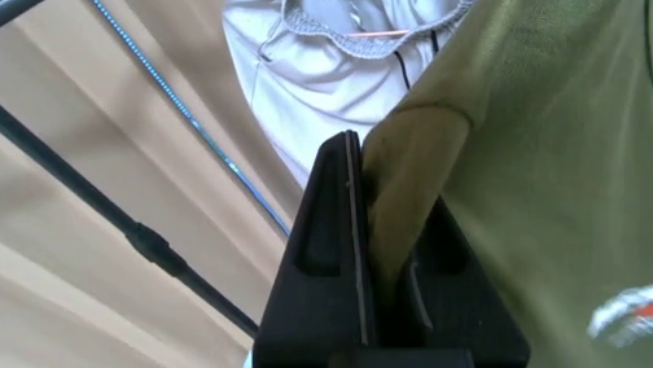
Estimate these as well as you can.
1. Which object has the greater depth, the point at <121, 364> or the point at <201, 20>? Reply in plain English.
The point at <121, 364> is farther.
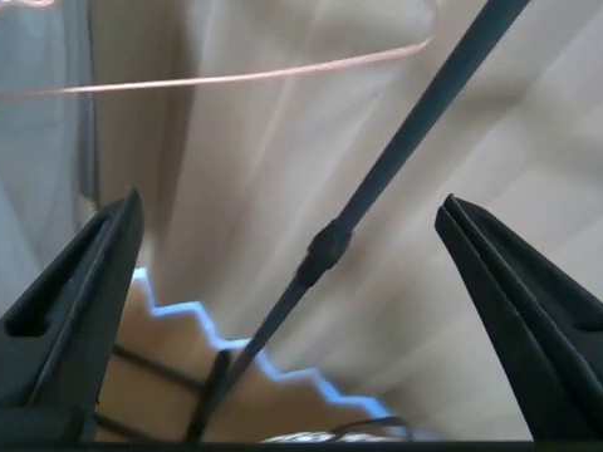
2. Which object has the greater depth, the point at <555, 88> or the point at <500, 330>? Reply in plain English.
The point at <555, 88> is farther.
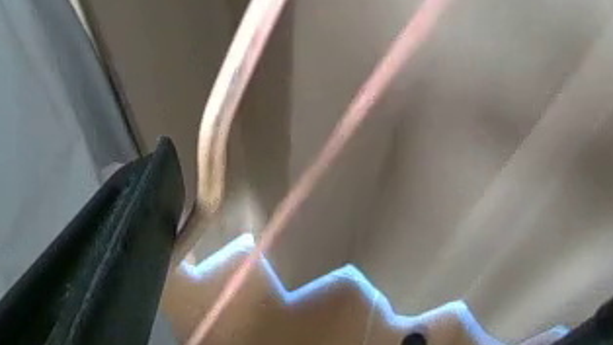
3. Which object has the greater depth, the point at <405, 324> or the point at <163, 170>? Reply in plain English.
The point at <405, 324> is farther.
